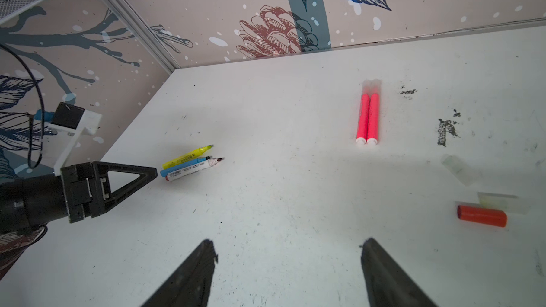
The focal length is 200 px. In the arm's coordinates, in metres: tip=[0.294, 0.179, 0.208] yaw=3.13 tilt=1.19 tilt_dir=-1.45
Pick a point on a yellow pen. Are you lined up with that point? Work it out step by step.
Yellow pen: pixel (200, 151)
Where the gripper would land, going straight down: (340, 289)
Gap right in the image ≈ -0.263 m
Gap up in the image ≈ 0.240 m
Image right, in the arm's axes = (cos(yaw), sin(yaw)) = (cos(3.13), sin(3.13)) = (-1.000, 0.012)
Image up, in the arm's axes = (-sin(yaw), cos(yaw)) = (-0.012, -1.000)
Move = gap right * image right + gap up * image up = -0.263 * (-1.000, 0.012) + 0.240 * (-0.012, -1.000) = (0.260, -0.243) m
New position = tip + move = (0.294, 0.179) + (0.260, -0.243) = (0.554, -0.064) m
Length of the move = sqrt(0.260^2 + (-0.243)^2) = 0.356 m
Lined up (within 0.02 m)? 0.356 >= 0.02, so no
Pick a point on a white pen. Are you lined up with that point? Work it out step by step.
White pen: pixel (194, 168)
Where the gripper would land, going straight down: (340, 289)
Gap right in the image ≈ -0.262 m
Gap up in the image ≈ 0.197 m
Image right, in the arm's axes = (cos(yaw), sin(yaw)) = (cos(3.13), sin(3.13)) = (-1.000, 0.012)
Image up, in the arm's axes = (-sin(yaw), cos(yaw)) = (-0.012, -1.000)
Move = gap right * image right + gap up * image up = -0.262 * (-1.000, 0.012) + 0.197 * (-0.012, -1.000) = (0.260, -0.200) m
New position = tip + move = (0.294, 0.179) + (0.260, -0.200) = (0.554, -0.021) m
Length of the move = sqrt(0.260^2 + (-0.200)^2) = 0.328 m
Lined up (within 0.02 m)? 0.328 >= 0.02, so no
